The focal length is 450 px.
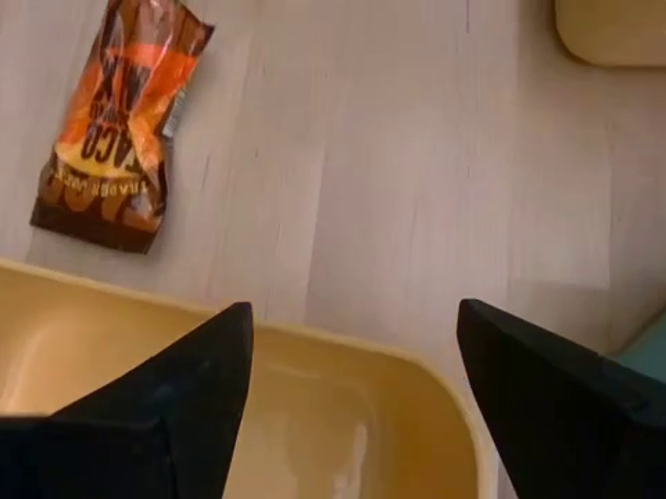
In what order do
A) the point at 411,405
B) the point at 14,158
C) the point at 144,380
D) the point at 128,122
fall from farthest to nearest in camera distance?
the point at 14,158
the point at 128,122
the point at 411,405
the point at 144,380

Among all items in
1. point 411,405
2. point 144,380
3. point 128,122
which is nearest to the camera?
point 144,380

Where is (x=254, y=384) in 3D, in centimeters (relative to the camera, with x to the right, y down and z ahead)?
(-3.6, 6.3, 20.6)

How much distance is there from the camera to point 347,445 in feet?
0.663

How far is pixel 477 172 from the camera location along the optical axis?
228 mm

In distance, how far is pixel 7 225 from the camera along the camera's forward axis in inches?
8.57

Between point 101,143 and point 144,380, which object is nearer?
point 144,380

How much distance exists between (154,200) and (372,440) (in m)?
0.147

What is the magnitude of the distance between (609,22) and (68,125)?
0.831ft

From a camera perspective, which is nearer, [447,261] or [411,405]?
[411,405]

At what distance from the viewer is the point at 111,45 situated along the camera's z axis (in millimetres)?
203

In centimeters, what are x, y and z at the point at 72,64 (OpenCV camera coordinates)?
(-14.2, -10.1, 23.6)

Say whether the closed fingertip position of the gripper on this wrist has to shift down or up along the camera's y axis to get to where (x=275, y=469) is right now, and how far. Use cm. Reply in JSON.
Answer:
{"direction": "down", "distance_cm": 8.0}

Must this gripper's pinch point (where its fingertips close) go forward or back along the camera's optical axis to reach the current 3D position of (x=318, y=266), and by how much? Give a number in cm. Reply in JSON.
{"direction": "forward", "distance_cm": 10.8}

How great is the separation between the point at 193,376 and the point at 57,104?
228 millimetres

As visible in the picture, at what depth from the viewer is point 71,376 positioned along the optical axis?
8.03 inches

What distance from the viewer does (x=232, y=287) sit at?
0.215m

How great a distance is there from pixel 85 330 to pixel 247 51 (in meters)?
0.165

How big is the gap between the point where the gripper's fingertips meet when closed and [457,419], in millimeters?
53

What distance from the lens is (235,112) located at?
23.2 centimetres

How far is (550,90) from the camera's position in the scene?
237 mm

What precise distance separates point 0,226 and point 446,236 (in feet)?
0.733

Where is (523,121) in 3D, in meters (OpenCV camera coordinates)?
(0.097, -0.066, 0.234)

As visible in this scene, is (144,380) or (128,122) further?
(128,122)

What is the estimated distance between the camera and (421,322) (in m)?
0.214

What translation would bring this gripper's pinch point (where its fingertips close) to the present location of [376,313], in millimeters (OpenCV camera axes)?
(16, 12, 105)
